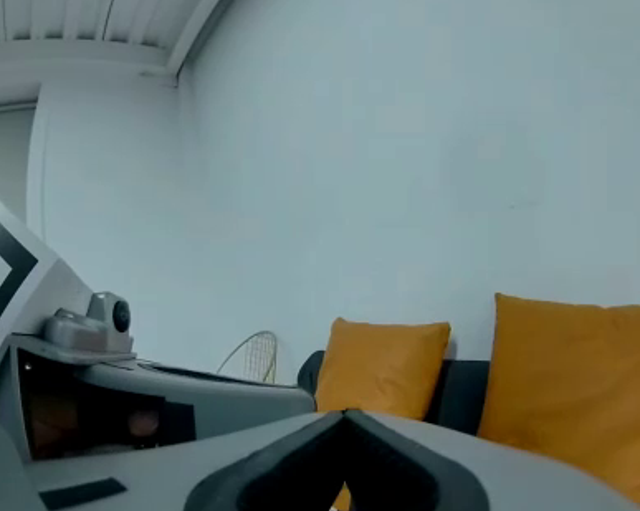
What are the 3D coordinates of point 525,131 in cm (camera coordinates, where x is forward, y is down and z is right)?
(42.6, -29.1, 44.0)

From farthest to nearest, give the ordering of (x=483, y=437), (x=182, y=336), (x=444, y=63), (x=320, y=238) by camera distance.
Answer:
(x=182, y=336), (x=320, y=238), (x=444, y=63), (x=483, y=437)

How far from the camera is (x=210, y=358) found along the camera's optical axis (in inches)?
58.18

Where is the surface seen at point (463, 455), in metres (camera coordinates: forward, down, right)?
(0.055, 0.062, 0.044)

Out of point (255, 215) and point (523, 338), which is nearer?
point (523, 338)

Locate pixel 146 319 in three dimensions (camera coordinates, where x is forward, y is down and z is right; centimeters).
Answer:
(128.8, 34.8, -101.8)

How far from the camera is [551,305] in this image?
370 mm

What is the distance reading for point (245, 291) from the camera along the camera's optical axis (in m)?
1.207

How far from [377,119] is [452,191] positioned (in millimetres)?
308

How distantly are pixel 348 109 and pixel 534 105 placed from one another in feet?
1.718

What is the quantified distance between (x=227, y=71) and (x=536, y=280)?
1.666 m

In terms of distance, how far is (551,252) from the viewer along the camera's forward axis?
0.407 m

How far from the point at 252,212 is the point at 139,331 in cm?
96.7

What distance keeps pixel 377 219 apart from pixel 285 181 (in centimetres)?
42.7

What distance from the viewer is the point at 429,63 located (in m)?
0.558

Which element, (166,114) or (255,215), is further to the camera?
(166,114)

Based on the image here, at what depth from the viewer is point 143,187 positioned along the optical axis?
1.418 m

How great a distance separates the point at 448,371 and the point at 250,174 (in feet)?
3.521

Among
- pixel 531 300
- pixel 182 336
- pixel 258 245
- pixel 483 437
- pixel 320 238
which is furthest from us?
pixel 182 336

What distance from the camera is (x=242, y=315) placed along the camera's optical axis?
1.253 metres

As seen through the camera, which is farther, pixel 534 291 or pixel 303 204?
pixel 303 204

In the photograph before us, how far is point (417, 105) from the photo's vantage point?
0.597 metres

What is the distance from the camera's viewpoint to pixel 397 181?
657 mm
